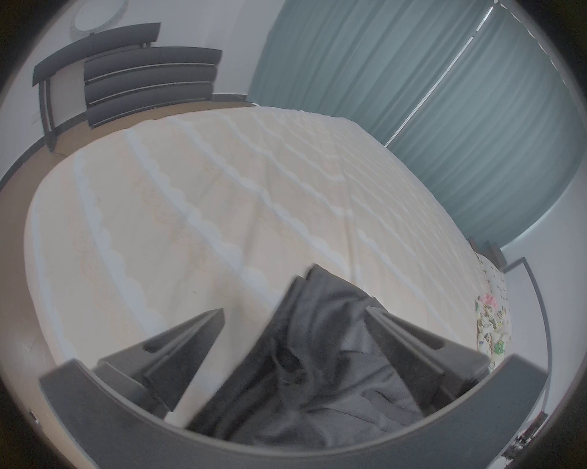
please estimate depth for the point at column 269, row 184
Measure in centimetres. It's 19.8 centimetres away.
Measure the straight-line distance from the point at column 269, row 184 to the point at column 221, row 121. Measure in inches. They're about 6.6 inches apart.
